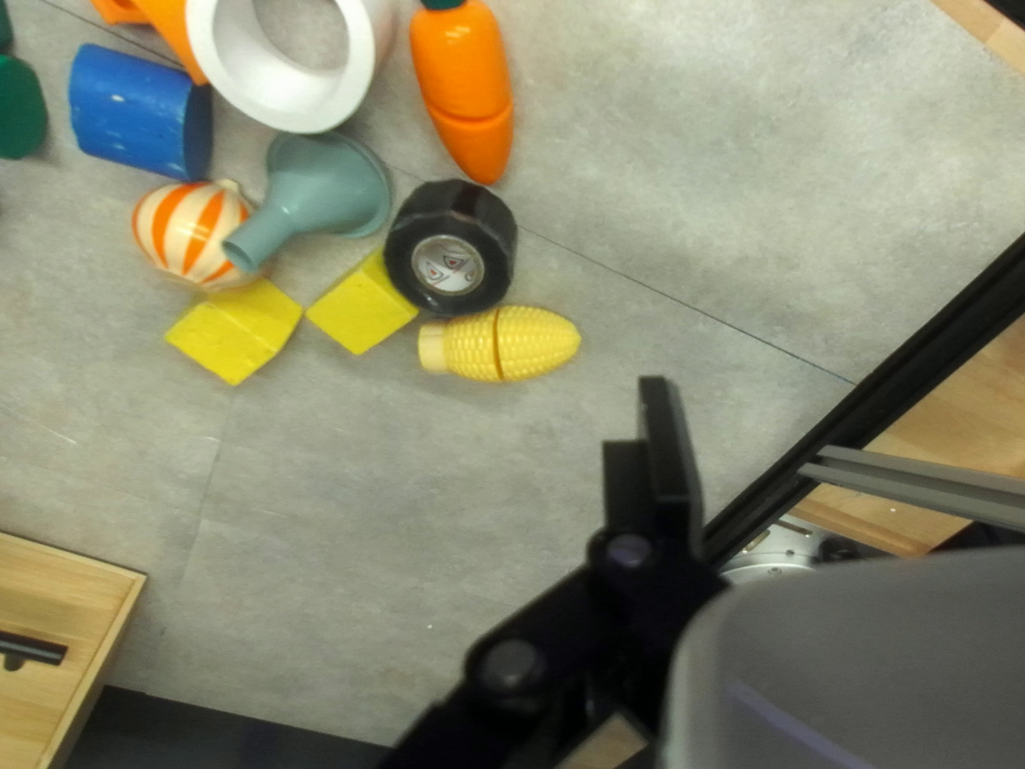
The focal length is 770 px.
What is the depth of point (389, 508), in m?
0.503
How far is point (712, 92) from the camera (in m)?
0.310
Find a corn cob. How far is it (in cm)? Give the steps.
Position in the image: (500, 344)
Edge pixels: (418, 343), (581, 343)
Size in pixels = 581 - 418 = 163 px
Actual size ~ 7.9 cm
Distance from the camera = focal length * actual size / size in pixels = 770 * 7.9 / 163 = 37.3 cm
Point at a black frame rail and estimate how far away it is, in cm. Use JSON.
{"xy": [959, 320], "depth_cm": 36.8}
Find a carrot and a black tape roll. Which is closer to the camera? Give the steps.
Carrot: pixel (463, 86), depth ~ 27.9 cm
Black tape roll: pixel (450, 248), depth ~ 32.9 cm
Compare the depths: 27.9 < 32.9
Closer to the camera: carrot
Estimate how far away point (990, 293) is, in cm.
35.6
